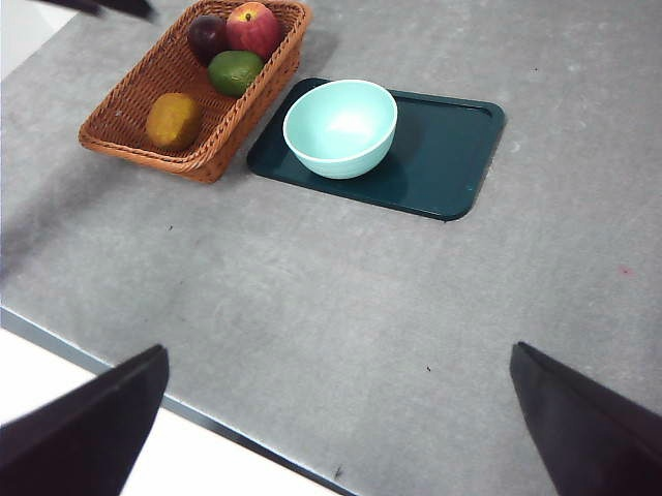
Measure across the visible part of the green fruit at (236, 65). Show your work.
Actual span ≈ 5.9 cm
Edge pixels: (218, 90), (247, 51)
Span in the image = √((247 - 218)² + (90 - 51)²) = 49 px
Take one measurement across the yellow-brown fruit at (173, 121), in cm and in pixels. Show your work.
Actual span ≈ 6.1 cm
Edge pixels: (147, 115), (199, 127)
Span in the image = √((199 - 147)² + (127 - 115)²) = 53 px
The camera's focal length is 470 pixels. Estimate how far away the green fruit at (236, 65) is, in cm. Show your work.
Depth = focal length · actual span / span in the image = 470 · 5.9 / 49 = 56.6 cm
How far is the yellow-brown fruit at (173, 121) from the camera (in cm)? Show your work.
Depth = focal length · actual span / span in the image = 470 · 6.1 / 53 = 54.1 cm
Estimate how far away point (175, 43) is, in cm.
62.6
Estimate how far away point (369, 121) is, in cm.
51.8
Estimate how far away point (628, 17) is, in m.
0.57
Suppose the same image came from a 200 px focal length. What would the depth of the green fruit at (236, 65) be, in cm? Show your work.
Depth = focal length · actual span / span in the image = 200 · 5.9 / 49 = 24.1 cm
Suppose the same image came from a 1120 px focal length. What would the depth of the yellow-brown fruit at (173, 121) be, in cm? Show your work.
Depth = focal length · actual span / span in the image = 1120 · 6.1 / 53 = 128.9 cm
